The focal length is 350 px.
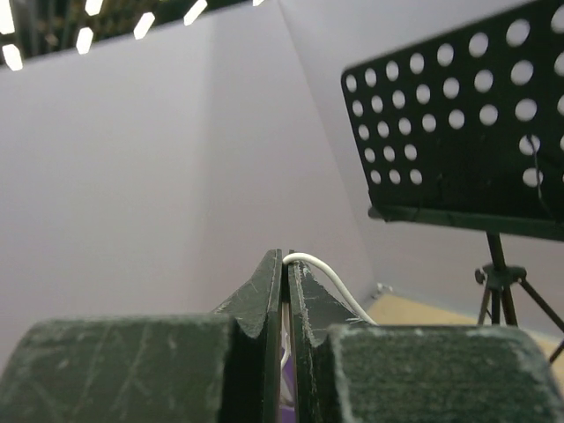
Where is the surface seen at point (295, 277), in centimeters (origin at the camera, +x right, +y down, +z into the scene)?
(0.2, 1.9, 11.0)

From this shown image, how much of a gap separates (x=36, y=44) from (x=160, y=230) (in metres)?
3.756

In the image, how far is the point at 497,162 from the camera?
0.455m

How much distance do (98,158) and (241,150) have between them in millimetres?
321

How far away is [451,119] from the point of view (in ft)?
1.573

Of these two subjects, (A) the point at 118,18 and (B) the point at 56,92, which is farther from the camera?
(A) the point at 118,18

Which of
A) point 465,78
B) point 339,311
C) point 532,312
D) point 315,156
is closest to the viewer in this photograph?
point 339,311

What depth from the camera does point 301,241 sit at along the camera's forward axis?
3.271ft

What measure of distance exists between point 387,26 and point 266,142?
1.256 feet

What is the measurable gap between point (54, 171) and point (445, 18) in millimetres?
792

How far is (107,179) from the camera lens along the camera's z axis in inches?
27.52

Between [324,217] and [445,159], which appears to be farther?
[324,217]

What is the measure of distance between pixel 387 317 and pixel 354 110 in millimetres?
664

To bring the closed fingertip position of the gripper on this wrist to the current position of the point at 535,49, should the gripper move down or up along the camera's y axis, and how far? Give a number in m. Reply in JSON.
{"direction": "up", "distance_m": 0.200}

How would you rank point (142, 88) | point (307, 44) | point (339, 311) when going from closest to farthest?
point (339, 311), point (142, 88), point (307, 44)

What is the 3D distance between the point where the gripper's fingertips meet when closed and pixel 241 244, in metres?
0.746

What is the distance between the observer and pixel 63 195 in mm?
657

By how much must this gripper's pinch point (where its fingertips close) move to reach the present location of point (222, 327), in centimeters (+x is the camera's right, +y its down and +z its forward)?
(-0.6, -0.6, -11.2)

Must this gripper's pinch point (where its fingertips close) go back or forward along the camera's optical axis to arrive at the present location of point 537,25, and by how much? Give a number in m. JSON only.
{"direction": "forward", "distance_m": 0.215}

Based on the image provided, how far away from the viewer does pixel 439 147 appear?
0.513 meters

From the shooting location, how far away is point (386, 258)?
109.8cm

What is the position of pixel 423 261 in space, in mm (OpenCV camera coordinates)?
(381, 126, 981)

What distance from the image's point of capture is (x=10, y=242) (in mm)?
614

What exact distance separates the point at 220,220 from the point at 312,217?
0.288m

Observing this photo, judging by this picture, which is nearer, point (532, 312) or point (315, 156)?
point (532, 312)

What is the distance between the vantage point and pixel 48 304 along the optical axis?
653 mm

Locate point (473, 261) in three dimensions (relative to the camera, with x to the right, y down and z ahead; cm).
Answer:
(45.7, 11.0, 85.2)
